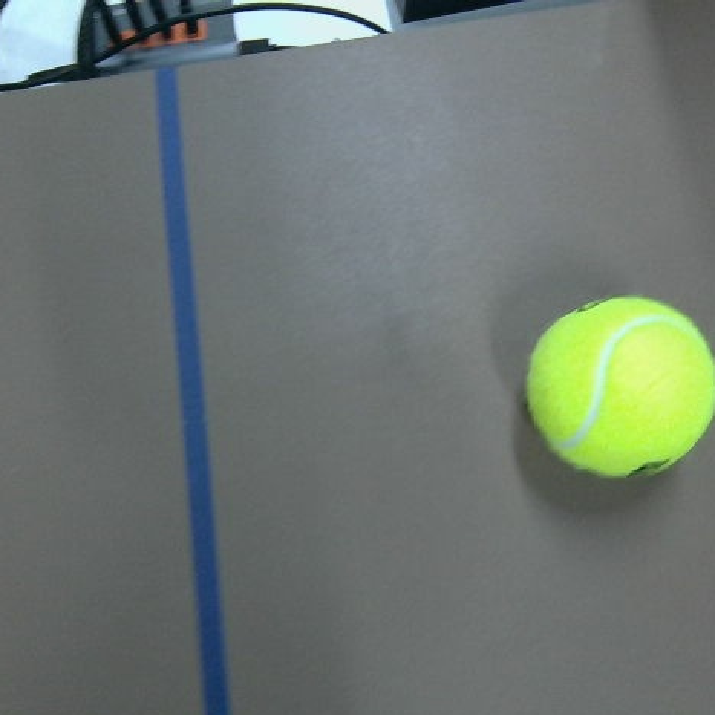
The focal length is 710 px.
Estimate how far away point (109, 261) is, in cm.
31.6
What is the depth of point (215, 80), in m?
0.33
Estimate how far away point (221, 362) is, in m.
0.31
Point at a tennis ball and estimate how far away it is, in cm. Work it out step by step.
Location: (622, 389)
Opposite edges: (622, 297), (622, 475)
Size in the image = 475 - 297 = 178 px
Real size ~ 6.6 cm
Depth = focal length * real size / size in the image = 710 * 6.6 / 178 = 26.3 cm
